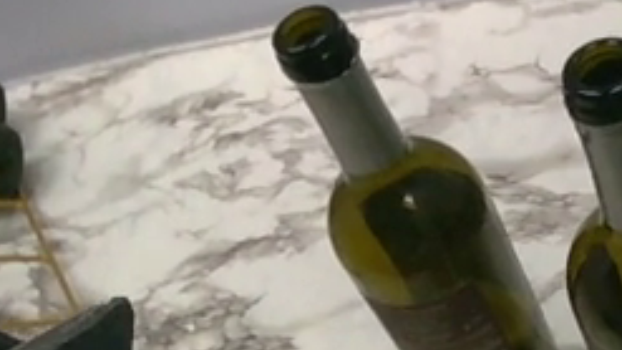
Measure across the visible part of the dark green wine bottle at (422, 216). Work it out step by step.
Physical size ≈ 7.1 cm
Endpoints: (338, 258), (483, 186)
Size in pixels = √((483 - 338)² + (258 - 186)²) = 162 px
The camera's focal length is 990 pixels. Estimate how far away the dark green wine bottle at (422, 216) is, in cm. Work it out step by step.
Depth = focal length × physical size / size in pixels = 990 × 7.1 / 162 = 43.4 cm
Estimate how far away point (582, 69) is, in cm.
30.9
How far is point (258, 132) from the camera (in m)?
0.806
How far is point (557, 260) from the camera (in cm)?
63.0
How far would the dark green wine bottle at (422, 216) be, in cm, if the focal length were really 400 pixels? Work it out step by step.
Depth = focal length × physical size / size in pixels = 400 × 7.1 / 162 = 17.5 cm
